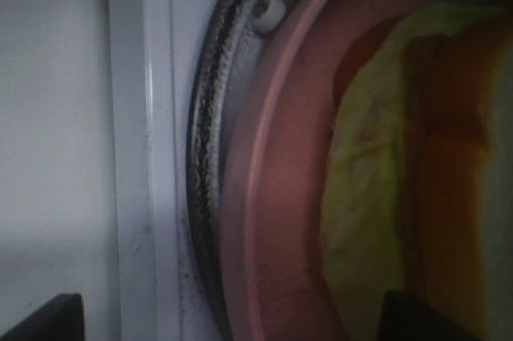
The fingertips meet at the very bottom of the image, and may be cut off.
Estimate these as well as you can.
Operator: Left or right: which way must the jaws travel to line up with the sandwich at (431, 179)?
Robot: right
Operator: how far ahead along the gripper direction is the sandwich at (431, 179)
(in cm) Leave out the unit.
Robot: 4.9
